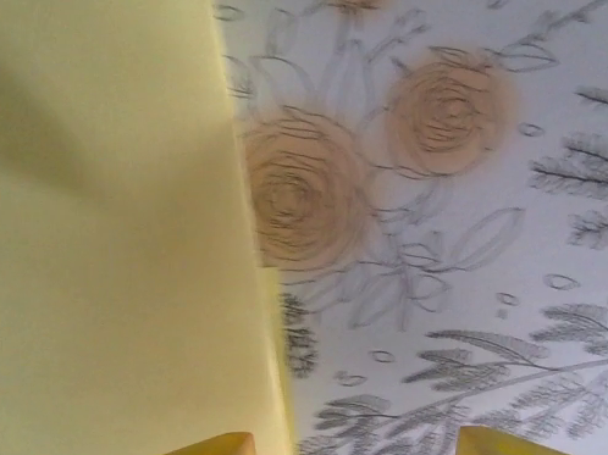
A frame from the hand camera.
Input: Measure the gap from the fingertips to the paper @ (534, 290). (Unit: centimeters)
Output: 5.9 cm
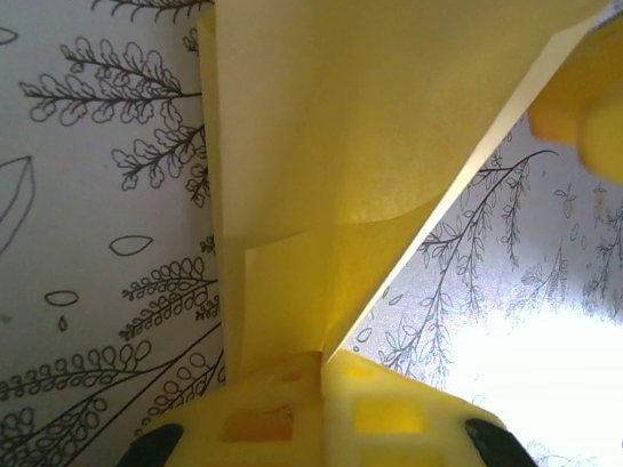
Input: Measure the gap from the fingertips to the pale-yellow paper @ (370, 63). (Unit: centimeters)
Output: 6.5 cm
